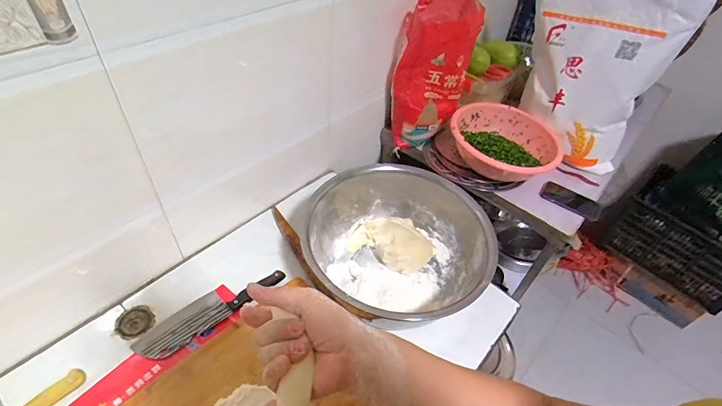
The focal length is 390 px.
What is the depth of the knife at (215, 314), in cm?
79.8
